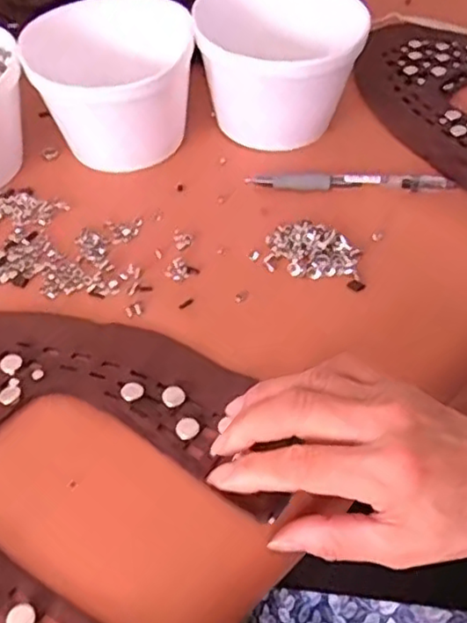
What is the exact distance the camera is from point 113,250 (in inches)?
16.94

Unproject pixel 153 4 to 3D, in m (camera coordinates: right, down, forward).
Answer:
(-0.058, -0.221, 0.479)

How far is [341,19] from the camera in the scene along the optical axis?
0.474 metres

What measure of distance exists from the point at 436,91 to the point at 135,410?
0.365 m

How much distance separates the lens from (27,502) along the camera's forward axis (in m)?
0.306

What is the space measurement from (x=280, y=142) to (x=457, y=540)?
32.4cm

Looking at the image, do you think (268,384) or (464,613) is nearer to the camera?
(268,384)

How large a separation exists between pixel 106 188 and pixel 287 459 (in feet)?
0.906

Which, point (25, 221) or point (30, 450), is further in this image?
point (25, 221)

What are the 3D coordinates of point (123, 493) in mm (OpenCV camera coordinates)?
(-53, 88, 309)

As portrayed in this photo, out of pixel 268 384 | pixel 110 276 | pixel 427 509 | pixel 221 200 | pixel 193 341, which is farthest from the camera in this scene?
pixel 221 200

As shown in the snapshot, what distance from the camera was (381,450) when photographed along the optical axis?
264 millimetres

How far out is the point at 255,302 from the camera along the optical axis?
0.395 meters

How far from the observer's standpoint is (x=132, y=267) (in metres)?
0.417

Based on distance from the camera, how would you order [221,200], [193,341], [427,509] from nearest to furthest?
[427,509]
[193,341]
[221,200]

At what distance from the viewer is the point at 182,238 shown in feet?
1.433

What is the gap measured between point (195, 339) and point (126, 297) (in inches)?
2.26

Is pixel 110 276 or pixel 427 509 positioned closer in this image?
pixel 427 509

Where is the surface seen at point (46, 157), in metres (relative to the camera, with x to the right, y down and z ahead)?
(-0.144, -0.118, 0.503)

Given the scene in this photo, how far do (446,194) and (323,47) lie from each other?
0.451ft

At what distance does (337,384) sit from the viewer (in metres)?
0.295

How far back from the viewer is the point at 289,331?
14.81 inches

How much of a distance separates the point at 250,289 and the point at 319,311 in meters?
0.045
